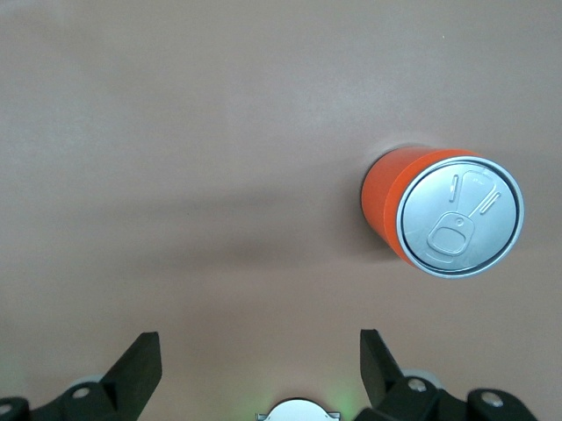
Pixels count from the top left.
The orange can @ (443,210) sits 0.444 metres from the camera.
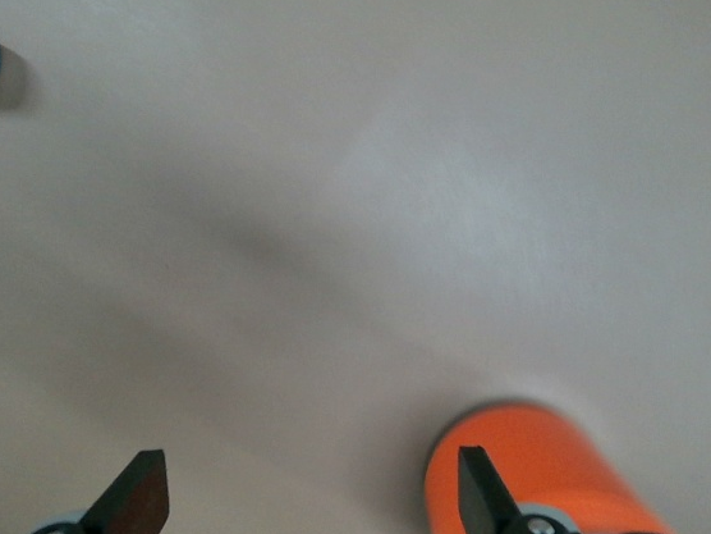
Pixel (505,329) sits 0.495 metres from the camera.
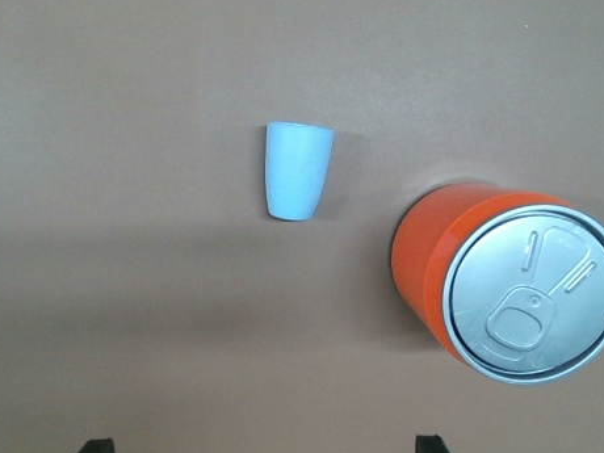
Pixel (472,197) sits 0.503 metres from the camera.
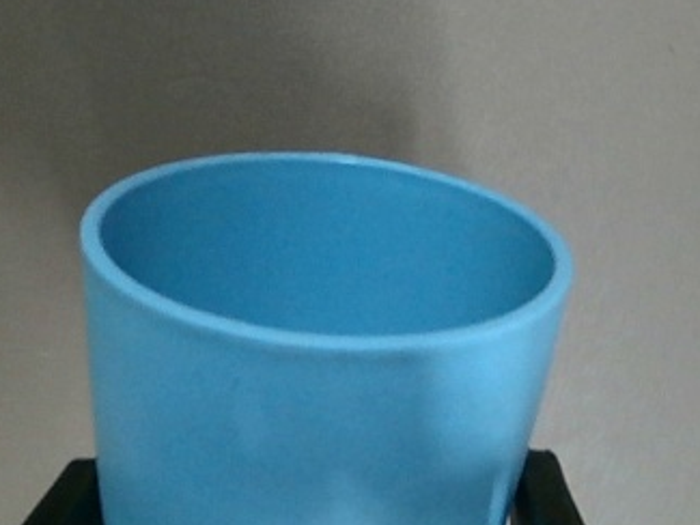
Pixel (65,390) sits 0.221 metres from the camera.
